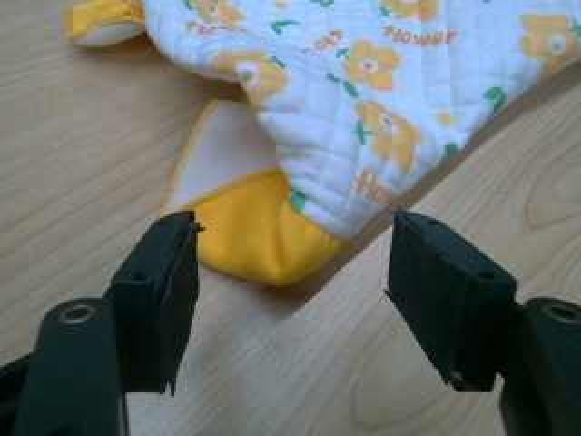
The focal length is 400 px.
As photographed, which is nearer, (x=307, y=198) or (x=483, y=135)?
(x=307, y=198)

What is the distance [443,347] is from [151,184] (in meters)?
0.123

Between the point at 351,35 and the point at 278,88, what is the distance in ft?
0.239

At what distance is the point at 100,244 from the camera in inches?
5.62

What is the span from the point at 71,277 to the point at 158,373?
0.086 m

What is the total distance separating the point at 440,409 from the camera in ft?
0.400

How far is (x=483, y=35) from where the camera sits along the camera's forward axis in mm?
171

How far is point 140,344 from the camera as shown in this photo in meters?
0.068

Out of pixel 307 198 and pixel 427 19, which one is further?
pixel 427 19

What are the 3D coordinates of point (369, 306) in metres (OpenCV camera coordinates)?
(0.027, 0.030, 0.137)

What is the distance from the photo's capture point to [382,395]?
12.3 centimetres

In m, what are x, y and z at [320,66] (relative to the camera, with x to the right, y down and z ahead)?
(0.011, -0.056, 0.148)

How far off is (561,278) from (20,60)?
0.262 m

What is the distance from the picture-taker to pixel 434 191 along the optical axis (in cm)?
16.4

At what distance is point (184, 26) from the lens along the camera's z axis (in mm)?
159

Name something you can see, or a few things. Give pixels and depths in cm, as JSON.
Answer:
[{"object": "yellow cuff", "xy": [255, 233], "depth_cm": 13.5}]

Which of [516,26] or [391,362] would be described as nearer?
[391,362]

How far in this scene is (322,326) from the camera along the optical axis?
0.435 feet
